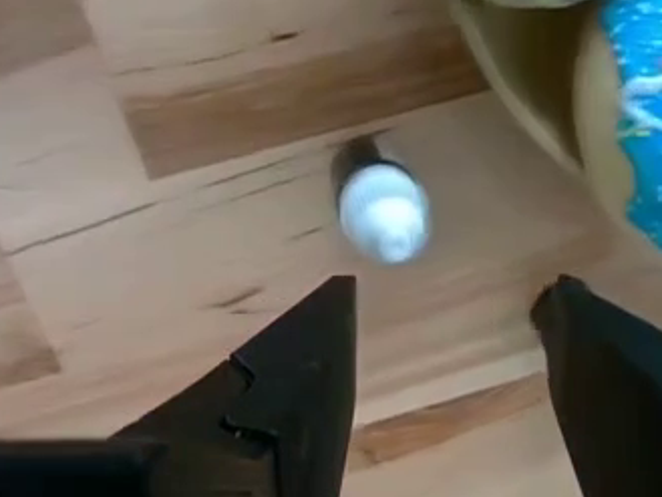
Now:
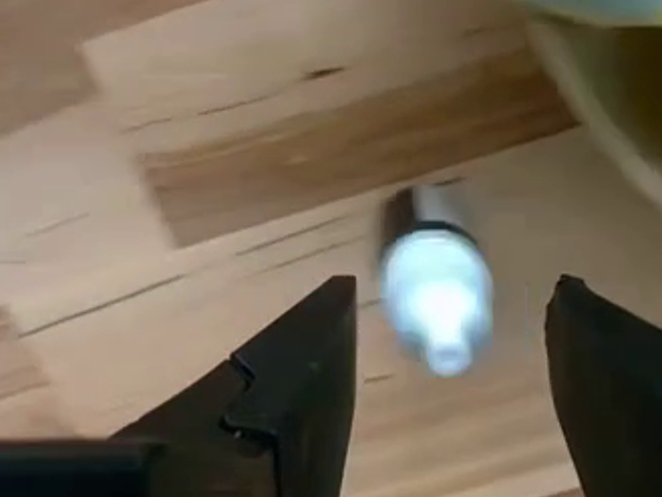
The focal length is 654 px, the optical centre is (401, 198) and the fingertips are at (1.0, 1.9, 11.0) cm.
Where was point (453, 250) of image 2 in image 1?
[399, 179]
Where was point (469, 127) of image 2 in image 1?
[399, 87]
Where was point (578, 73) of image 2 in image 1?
[485, 42]
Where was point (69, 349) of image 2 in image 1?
[51, 267]
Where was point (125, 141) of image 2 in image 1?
[110, 86]
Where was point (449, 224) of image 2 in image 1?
[394, 161]
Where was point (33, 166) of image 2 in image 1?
[27, 103]
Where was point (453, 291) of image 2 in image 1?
[400, 203]
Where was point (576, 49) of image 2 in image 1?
[483, 25]
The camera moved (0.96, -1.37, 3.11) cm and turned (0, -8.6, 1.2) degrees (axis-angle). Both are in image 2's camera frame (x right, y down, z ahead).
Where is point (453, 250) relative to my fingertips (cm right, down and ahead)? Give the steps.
In image 1: (399, 179)
Lens distortion: small
With the camera's turn undone = (399, 179) rotated by (0, 8.6, -1.2) degrees = (497, 178)
Shift in y = 178 - 250 = -72 px
Pixels from centre = 178 - 198 = -20 px
Depth = (focal length * move down - pixels from centre * move ahead) / shift = (654 * (-1.37) - (-20) * 3.11) / (-72) = (-895.98 - (-62.2)) / (-72) = -833.78 / (-72) = 11.6 cm
Right of the camera = (x - centre x) * depth / focal length = (453 - 401) * 11.6 / 654 = 0.9 cm
Down from the camera = (y - centre y) * depth / focal length = (250 - 198) * 11.6 / 654 = 0.9 cm
Offset = (right, down, depth) - fingertips = (0.9, 0.9, 11.6) - (1.0, 1.9, 11.0) = (-0.1, -1.0, 0.6) cm
Between the fingers? maybe
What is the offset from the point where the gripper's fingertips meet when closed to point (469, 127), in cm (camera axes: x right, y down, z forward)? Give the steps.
In image 1: (399, 87)
Lens distortion: small
With the camera's turn undone = (399, 87) rotated by (0, 8.6, -1.2) degrees = (495, 85)
Shift in y = 85 - 127 = -42 px
Pixels from centre = 85 - 198 = -113 px
Depth = (focal length * move down - pixels from centre * move ahead) / shift = (654 * (-1.37) - (-113) * 3.11) / (-42) = (-895.98 - (-351.43)) / (-42) = -544.55 / (-42) = 13.0 cm
Right of the camera = (x - centre x) * depth / focal length = (469 - 401) * 13.0 / 654 = 1.4 cm
Down from the camera = (y - centre y) * depth / focal length = (127 - 198) * 13.0 / 654 = -1.4 cm
Offset = (right, down, depth) - fingertips = (1.4, -1.4, 13.0) - (1.0, 1.9, 11.0) = (0.4, -3.3, 2.0) cm
Between the fingers? no
